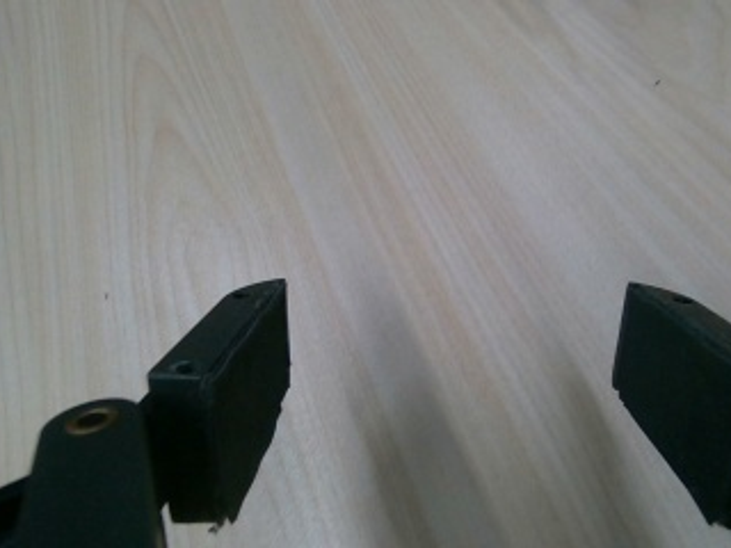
### What distance is the spot at (199, 480) from the camera at? A rough figure will do.
I'd estimate 7 centimetres.

### The spot at (179, 103) further away than the spot at (576, 97)?
yes

### Please determine whether the spot at (553, 300) is closer to the camera than the spot at (675, 510).
no

### Which is nearer to us in this shot, the spot at (549, 26) or the spot at (455, 494)?
That's the spot at (455, 494).

### Give an estimate of the distance between the spot at (455, 494) and the spot at (549, 26). A rough figure will do.
Estimated: 15 centimetres.

### need distance the spot at (576, 97) to the spot at (675, 510)
A rough figure will do.
Just about 12 centimetres.

